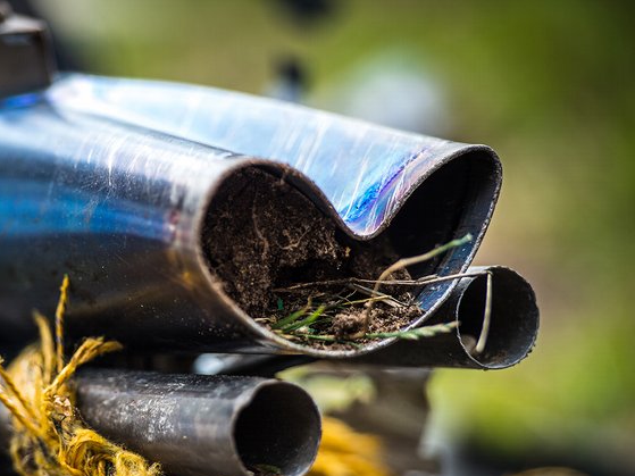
<question>What's the distance to the yellow rope strand at (107, 475) from the camera position? [mm] Format: JSON</question>
<answer>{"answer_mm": 596}</answer>
<question>Jaw opening for the small metal tube at (205, 423)? [mm] Format: JSON</question>
<answer>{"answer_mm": 39}</answer>
